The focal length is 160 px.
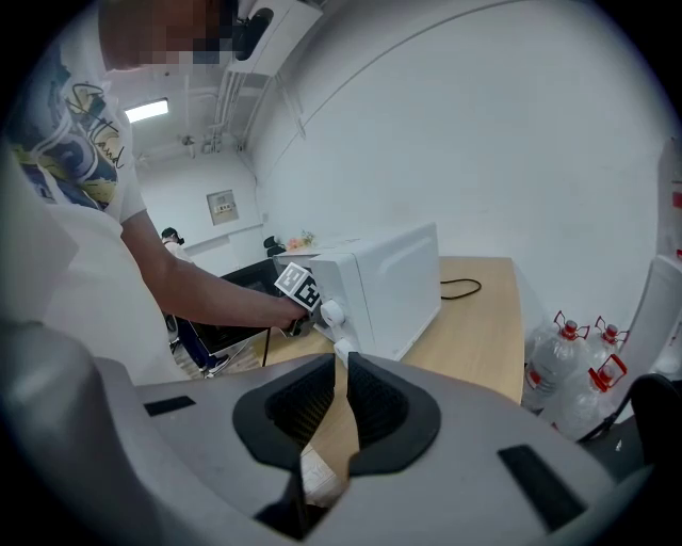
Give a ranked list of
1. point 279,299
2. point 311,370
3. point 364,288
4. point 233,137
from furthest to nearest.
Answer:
point 233,137 > point 279,299 > point 364,288 > point 311,370

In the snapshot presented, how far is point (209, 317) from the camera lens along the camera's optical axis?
237 mm

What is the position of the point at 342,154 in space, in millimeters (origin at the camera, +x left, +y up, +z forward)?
(-6, 881, 1049)

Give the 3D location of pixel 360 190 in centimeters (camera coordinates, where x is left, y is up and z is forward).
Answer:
(-13.4, 58.1, 107.0)

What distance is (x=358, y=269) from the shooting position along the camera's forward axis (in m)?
0.199

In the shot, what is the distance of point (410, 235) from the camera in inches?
10.49

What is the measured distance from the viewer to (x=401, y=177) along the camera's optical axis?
0.833m

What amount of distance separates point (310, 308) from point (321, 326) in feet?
0.409

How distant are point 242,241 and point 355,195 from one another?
2272mm

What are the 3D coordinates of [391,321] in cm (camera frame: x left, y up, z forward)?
(-8.2, -8.2, 25.3)

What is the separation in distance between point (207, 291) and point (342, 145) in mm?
1273

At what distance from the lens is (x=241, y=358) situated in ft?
4.778

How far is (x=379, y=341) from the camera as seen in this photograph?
0.240 m

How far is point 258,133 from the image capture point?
1.817m

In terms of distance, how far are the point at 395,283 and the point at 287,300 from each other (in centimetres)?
22.7

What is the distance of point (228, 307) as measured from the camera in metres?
0.254

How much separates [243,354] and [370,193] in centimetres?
200.6

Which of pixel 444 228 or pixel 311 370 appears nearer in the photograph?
pixel 311 370

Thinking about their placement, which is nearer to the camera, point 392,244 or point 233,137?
point 392,244

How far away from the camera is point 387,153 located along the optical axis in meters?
0.824

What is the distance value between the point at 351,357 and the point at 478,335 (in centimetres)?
37.2

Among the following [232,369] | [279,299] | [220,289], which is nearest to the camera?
[220,289]

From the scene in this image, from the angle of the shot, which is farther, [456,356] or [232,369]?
[232,369]
